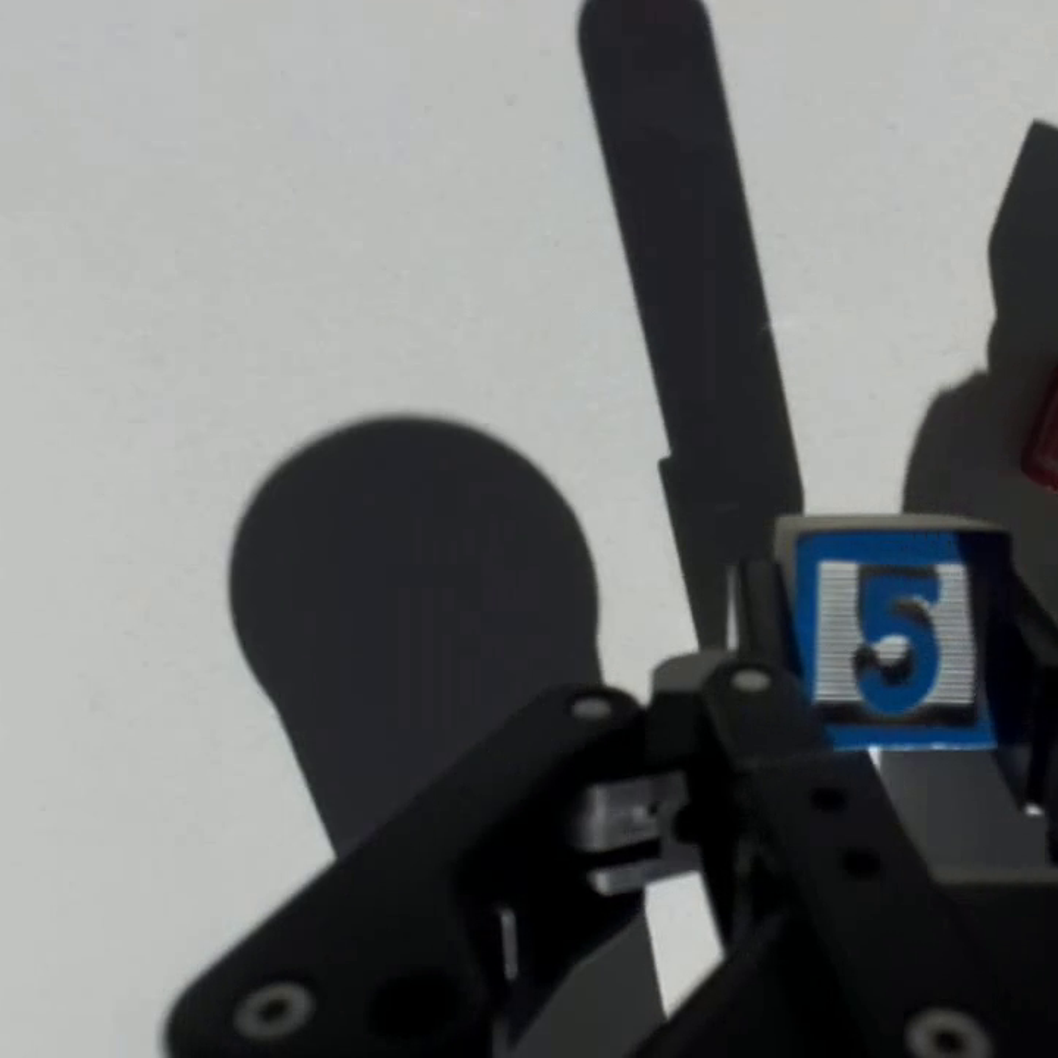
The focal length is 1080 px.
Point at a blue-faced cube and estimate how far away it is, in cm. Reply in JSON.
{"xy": [894, 578], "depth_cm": 14.5}
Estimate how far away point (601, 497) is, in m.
0.256
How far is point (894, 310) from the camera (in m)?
0.247
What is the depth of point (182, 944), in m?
0.282
